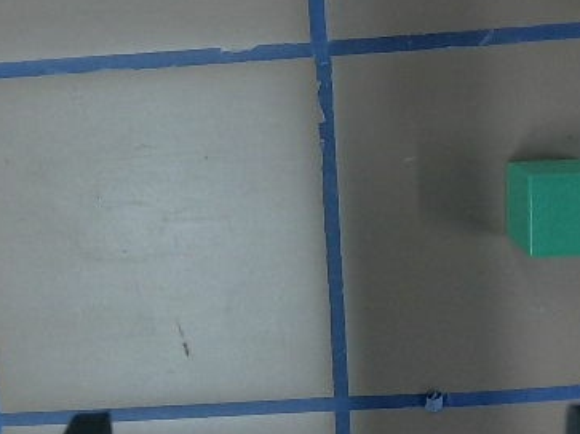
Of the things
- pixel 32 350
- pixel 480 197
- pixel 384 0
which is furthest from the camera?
pixel 32 350

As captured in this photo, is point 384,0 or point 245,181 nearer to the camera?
point 384,0

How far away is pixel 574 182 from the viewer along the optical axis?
428 millimetres

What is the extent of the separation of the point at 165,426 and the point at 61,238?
14.9 cm

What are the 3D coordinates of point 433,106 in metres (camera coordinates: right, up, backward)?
(0.091, 0.070, -0.464)

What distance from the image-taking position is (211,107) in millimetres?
467

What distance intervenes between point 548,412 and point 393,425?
0.104 metres

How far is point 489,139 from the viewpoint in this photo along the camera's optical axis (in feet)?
1.537

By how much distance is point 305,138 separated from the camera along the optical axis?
471mm

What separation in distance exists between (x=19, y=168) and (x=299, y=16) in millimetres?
207

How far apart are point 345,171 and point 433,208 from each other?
0.202ft

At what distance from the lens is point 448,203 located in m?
0.479

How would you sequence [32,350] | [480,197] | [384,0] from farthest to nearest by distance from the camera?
[32,350], [480,197], [384,0]

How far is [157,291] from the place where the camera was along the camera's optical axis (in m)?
0.498

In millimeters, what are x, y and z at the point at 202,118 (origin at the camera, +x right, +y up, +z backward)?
(-56, 63, -469)

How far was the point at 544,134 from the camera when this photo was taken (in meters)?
0.467

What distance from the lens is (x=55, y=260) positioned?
1.620 ft

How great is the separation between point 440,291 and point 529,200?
93 millimetres

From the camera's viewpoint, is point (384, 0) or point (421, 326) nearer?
point (384, 0)

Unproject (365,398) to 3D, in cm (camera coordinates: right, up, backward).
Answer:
(5.1, -12.2, -51.2)

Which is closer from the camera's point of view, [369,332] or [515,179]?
[515,179]

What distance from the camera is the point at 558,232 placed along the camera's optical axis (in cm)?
43.5

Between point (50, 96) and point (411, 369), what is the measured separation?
0.978 feet
